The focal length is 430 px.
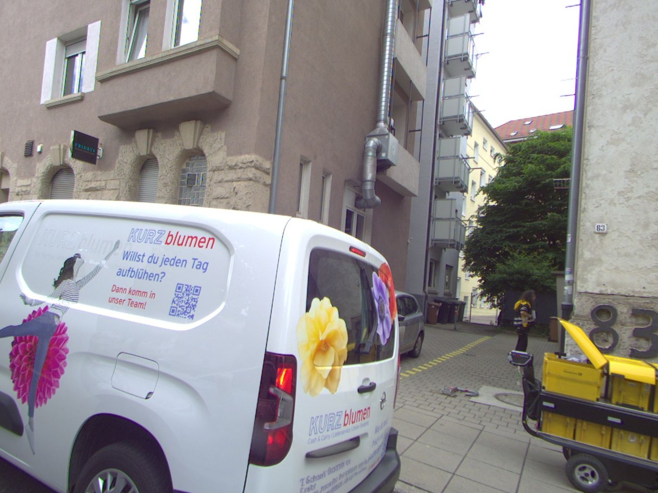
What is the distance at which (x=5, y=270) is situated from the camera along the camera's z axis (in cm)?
315

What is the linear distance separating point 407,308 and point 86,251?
2042 millimetres

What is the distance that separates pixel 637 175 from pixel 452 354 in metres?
6.28

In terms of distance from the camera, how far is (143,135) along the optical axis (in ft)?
30.7

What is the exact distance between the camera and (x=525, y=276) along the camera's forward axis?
61.7 ft

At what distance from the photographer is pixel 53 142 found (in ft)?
36.8

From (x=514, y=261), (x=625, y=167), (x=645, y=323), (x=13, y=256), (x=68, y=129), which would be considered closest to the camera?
(x=13, y=256)

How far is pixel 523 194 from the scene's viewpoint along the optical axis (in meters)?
22.8

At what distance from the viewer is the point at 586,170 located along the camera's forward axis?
18.5ft

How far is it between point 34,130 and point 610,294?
13.9 meters

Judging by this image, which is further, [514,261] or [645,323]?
[514,261]

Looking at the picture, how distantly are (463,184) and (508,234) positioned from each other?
4.29 metres

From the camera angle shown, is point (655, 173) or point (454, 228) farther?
point (454, 228)

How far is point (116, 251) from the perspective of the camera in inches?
90.4

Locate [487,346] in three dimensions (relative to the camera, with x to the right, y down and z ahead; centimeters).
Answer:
(464, 285, 1291)

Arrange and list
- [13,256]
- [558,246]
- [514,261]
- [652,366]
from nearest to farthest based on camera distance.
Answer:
[13,256] < [652,366] < [514,261] < [558,246]

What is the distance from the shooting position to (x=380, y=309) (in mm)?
3047

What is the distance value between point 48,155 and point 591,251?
41.3 ft

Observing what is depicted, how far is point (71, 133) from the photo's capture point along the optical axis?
10883 mm

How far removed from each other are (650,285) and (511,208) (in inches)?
772

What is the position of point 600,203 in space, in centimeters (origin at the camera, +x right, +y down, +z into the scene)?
(319, -47, 532)

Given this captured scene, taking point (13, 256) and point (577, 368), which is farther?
point (577, 368)

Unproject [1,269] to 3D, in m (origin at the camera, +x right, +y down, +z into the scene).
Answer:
(-2.46, 0.17, 3.05)
